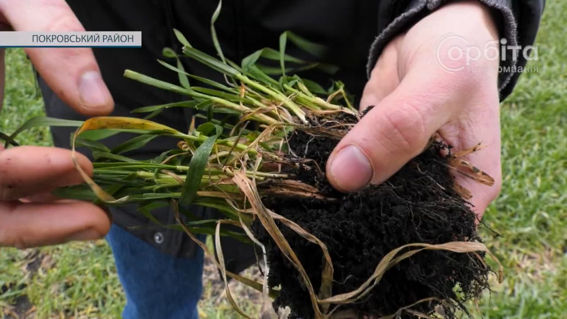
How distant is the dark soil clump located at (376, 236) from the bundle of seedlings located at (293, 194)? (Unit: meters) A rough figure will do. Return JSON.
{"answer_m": 0.05}

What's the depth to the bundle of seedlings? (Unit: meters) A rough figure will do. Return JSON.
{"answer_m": 0.33}

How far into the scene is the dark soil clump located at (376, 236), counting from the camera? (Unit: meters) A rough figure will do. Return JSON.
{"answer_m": 0.31}

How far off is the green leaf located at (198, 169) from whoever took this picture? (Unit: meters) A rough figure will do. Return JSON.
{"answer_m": 0.32}

